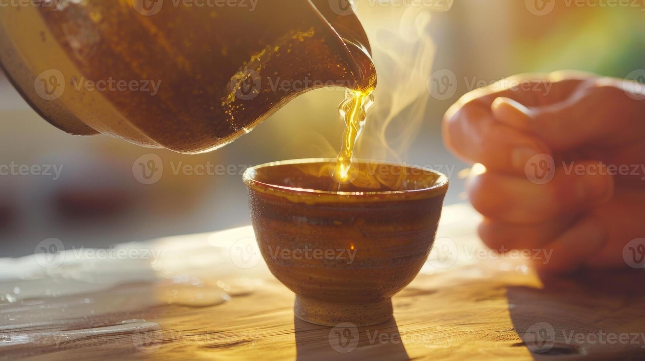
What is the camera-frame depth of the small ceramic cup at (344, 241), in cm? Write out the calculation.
Edge pixels: (243, 180), (448, 180)
Real span parallel to the image plane ≈ 7.0 cm
Apparent span = 448 − 243 = 205 px
Focal length ≈ 1410 px
Depth = focal length × real span ÷ apparent span = 1410 × 7.0 ÷ 205 = 48.1 cm
